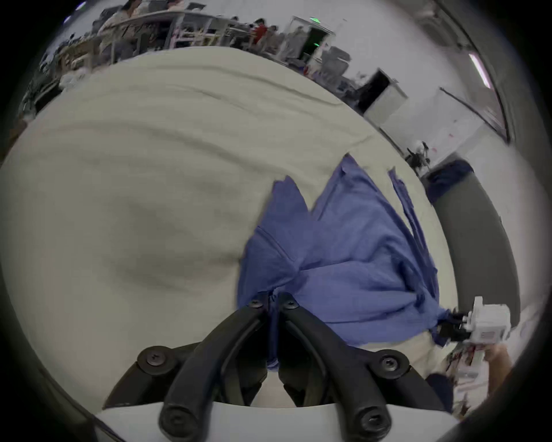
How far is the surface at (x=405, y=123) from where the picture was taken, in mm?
About 4726 mm from the camera.
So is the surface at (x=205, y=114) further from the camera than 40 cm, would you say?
nope
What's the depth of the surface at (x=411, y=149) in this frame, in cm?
The surface at (x=411, y=149) sits about 402.2 cm away.
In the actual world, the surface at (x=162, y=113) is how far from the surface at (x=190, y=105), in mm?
About 44 mm apart.
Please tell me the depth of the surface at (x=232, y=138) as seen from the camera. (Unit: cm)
Its depth is about 17.4 cm.
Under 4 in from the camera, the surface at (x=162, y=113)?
nope
